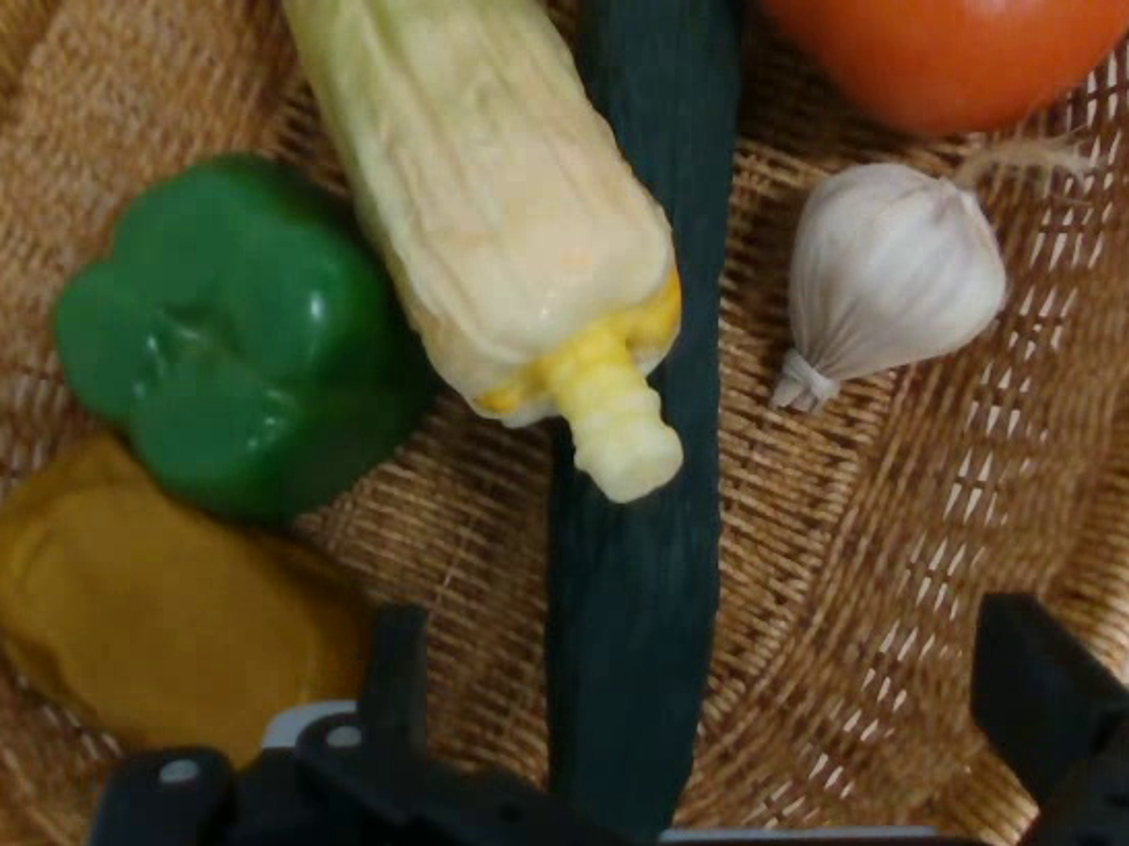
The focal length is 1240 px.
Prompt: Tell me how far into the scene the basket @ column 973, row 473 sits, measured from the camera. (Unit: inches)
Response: 11.5 inches

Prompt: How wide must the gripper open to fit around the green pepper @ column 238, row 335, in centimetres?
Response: 7.6 centimetres

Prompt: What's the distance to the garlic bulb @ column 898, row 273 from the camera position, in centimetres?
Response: 26.7 centimetres

